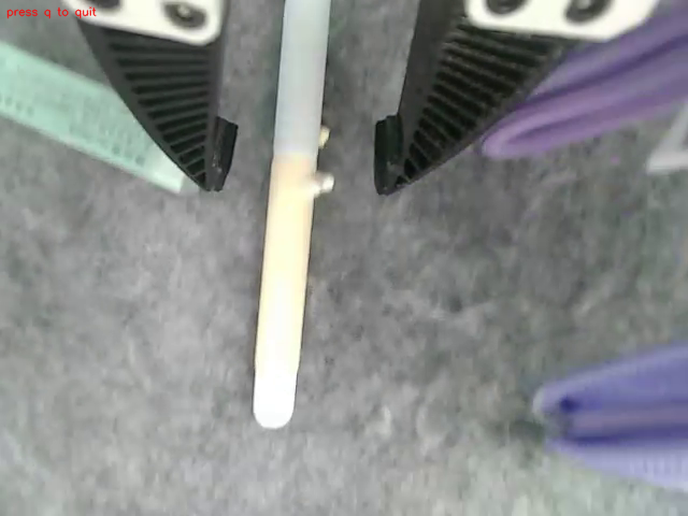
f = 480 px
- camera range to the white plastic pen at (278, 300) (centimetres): 13
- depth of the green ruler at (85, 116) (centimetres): 12
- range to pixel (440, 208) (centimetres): 14
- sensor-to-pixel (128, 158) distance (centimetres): 13
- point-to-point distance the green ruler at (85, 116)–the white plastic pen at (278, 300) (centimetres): 7
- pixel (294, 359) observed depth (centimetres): 13
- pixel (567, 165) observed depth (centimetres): 14
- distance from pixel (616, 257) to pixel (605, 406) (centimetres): 4
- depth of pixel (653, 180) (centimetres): 14
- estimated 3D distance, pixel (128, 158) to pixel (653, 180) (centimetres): 14
